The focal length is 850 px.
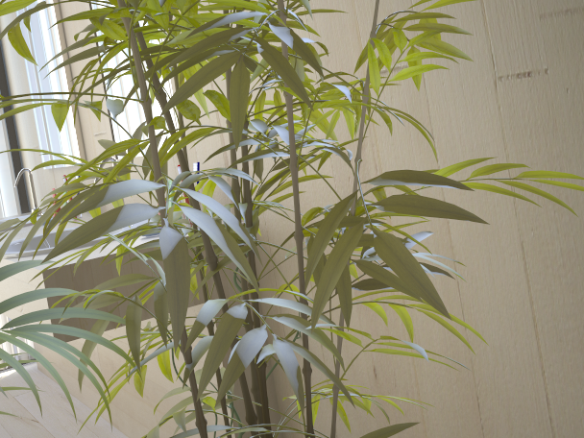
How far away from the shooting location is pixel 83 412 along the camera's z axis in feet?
11.7

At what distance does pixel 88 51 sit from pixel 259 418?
0.52 m

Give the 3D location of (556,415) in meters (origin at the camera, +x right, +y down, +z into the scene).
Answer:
(0.43, 0.31, 1.39)

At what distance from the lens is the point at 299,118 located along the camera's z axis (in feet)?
4.15

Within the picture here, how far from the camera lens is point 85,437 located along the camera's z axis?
3249 millimetres

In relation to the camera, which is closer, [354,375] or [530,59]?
[530,59]

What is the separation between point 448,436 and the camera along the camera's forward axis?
5.49 feet

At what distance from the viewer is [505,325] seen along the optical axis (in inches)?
57.2

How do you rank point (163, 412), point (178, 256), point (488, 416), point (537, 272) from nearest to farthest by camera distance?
point (178, 256)
point (537, 272)
point (488, 416)
point (163, 412)

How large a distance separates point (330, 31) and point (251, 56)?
0.52 meters

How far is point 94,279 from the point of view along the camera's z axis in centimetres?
208

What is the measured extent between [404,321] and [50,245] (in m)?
1.82

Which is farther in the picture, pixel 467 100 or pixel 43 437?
pixel 43 437

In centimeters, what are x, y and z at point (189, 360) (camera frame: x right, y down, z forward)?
(-11, 15, 96)

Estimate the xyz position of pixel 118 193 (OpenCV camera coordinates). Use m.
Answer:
(-0.14, -0.02, 0.72)

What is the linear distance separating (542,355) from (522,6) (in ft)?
1.85

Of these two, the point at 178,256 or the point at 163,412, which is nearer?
the point at 178,256

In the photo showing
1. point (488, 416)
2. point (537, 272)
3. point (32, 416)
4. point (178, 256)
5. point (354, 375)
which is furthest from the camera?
point (32, 416)

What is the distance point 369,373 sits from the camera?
6.16 ft

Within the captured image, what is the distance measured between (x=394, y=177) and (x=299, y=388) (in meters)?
0.22

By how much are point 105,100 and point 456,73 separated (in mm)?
1954

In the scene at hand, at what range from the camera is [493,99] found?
136 centimetres

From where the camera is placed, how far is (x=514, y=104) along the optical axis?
1317 mm
